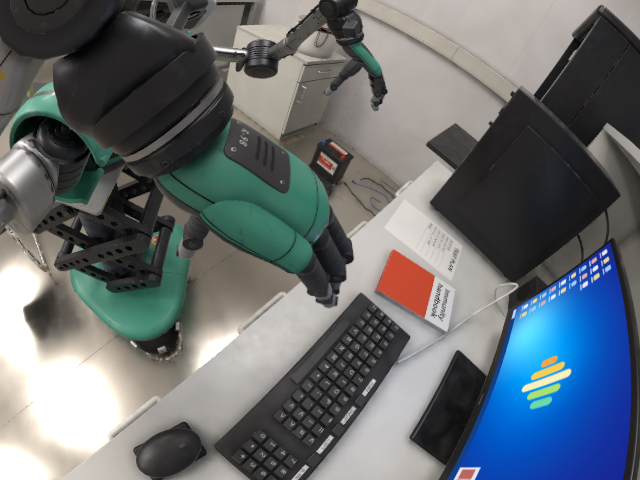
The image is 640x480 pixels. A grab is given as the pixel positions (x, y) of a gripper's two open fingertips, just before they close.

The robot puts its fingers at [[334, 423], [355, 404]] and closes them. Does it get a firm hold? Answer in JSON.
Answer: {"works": false, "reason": "finger_hits_object"}

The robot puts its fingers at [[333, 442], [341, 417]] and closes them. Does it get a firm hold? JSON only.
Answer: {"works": true}

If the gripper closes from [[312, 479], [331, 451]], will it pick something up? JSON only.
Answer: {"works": false, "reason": "misses"}

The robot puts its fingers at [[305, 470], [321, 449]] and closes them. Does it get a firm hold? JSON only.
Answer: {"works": true}

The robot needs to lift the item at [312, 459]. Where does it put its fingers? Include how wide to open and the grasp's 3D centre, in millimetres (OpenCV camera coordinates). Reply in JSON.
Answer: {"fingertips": [[303, 467], [322, 451]], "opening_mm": 37, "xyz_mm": [-10, 315, 341]}

